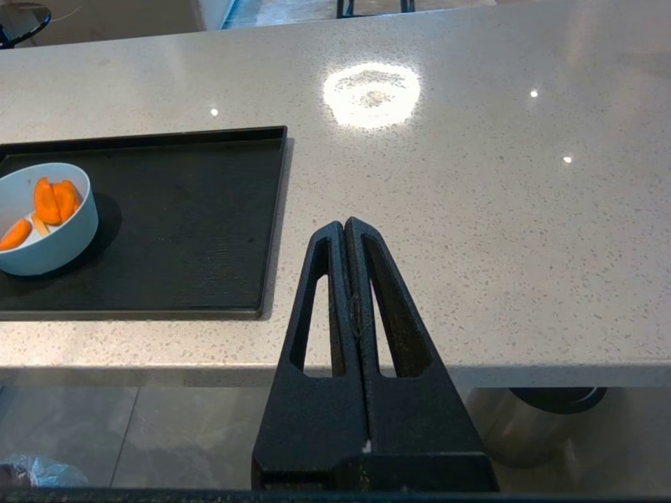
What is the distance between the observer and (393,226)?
415 mm

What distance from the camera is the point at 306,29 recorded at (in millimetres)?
697

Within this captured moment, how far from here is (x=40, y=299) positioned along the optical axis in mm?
377

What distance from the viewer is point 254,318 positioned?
35.6 centimetres

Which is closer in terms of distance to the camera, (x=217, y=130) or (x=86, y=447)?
(x=217, y=130)

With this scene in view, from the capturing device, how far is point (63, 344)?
34.8 cm

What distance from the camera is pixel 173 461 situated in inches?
41.74

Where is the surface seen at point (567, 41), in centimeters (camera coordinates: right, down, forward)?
(30.5, -27.7, 61.0)

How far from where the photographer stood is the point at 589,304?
1.140ft

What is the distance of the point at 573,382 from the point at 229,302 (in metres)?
0.264

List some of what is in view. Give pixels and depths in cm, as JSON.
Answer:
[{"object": "brushed-steel cylinder", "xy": [523, 426], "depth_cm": 89.3}, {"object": "trash bin", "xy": [26, 471], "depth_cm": 78.3}]

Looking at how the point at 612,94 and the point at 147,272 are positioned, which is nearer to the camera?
the point at 147,272

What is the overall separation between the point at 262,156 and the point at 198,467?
874mm

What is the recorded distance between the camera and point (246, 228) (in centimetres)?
41.7

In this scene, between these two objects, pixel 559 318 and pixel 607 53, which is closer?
pixel 559 318

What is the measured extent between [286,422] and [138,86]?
659mm

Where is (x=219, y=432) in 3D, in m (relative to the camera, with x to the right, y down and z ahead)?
(-0.292, 0.452, 1.100)

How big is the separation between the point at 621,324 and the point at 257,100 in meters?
0.457
